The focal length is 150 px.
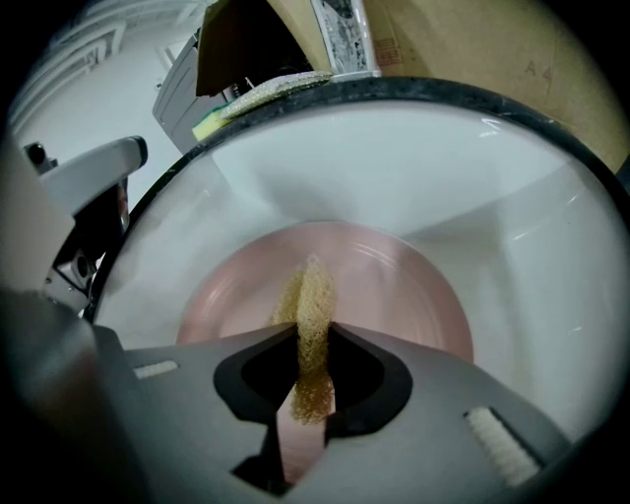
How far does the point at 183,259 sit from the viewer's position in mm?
161

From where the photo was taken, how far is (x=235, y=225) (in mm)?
204

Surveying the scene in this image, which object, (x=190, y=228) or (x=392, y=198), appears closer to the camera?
(x=392, y=198)

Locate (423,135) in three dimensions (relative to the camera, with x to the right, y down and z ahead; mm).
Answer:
(74, -79, 74)

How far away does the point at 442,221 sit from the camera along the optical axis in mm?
113

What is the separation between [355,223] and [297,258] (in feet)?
0.258

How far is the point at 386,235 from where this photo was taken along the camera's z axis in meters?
0.147

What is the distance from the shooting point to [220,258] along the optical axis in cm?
18.5

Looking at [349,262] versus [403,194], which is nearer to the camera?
[403,194]

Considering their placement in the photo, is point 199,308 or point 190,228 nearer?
point 199,308

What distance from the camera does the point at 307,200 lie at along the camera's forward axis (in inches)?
6.82

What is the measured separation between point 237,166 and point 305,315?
204 mm

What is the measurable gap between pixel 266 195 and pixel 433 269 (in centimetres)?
21.4

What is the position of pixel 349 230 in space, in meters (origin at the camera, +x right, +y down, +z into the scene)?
(0.038, -0.021, 0.166)

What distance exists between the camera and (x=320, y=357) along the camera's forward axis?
91 millimetres

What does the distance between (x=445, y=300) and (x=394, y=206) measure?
0.311 feet

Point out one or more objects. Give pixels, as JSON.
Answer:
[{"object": "yellow mesh sponge", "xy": [312, 321]}, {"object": "plate", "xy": [404, 290]}]

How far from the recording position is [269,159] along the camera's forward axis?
0.492 ft
